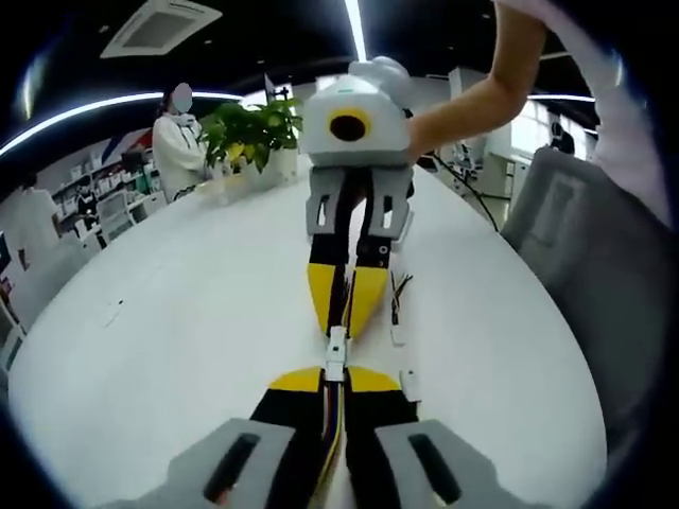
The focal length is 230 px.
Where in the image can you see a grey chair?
[578, 255]

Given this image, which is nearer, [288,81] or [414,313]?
[414,313]

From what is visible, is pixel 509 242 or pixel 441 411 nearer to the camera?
pixel 441 411

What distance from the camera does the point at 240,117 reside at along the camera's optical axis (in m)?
0.498

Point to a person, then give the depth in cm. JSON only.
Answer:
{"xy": [177, 138], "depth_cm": 103.9}

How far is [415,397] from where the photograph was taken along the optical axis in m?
0.119

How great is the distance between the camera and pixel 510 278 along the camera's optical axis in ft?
0.667

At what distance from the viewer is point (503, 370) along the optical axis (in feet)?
0.390

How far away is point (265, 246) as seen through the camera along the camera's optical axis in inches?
12.57

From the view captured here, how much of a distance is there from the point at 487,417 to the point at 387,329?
4.26 inches

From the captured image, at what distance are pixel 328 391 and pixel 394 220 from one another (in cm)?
12.7

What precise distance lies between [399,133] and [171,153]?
1.589 m

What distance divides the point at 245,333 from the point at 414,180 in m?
0.594

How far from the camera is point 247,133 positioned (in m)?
0.525

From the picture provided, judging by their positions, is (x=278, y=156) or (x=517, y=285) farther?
(x=278, y=156)

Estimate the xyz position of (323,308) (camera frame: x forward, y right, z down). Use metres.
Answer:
(0.163, -0.011, 0.033)

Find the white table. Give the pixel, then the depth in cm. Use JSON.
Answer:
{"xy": [170, 318], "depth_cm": 19.8}

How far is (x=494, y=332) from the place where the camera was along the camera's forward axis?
0.150 meters

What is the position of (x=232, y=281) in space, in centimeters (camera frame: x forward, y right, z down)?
(25.1, -12.8, 2.3)

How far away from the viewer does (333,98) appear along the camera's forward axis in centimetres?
11.9
